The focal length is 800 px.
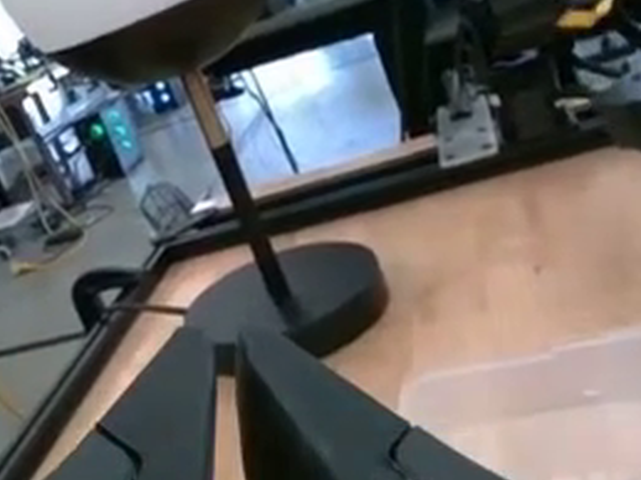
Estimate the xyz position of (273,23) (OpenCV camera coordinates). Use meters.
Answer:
(-0.078, -0.346, 1.280)

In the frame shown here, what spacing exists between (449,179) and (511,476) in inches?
15.90

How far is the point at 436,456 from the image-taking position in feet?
0.24

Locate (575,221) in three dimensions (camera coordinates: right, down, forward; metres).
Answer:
(0.178, -0.014, 0.630)

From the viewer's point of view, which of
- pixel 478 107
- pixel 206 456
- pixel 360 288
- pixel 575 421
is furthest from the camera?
pixel 478 107

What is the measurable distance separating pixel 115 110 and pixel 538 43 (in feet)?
14.49

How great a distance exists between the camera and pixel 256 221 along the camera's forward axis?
0.60m

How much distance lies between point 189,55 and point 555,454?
1.004ft

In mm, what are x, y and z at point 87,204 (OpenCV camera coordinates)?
(-1393, -214, 4648)

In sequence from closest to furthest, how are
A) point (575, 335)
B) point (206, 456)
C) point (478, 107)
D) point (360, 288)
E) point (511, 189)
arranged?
point (206, 456) < point (575, 335) < point (360, 288) < point (511, 189) < point (478, 107)

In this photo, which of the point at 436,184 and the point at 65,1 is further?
the point at 436,184

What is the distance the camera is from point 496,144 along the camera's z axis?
0.77m

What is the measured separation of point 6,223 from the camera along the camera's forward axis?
14.085 ft

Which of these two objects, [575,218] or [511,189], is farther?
[511,189]

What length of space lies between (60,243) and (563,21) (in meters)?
3.81

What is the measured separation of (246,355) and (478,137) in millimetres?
721

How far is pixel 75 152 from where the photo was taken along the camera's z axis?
4.76 meters

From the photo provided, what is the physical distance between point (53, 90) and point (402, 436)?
4953 mm

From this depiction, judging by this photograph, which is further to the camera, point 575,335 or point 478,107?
point 478,107

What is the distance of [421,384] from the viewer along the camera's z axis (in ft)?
1.51

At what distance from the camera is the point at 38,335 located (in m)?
3.11

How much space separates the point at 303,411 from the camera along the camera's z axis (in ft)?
0.27

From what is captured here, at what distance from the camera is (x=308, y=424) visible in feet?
0.26
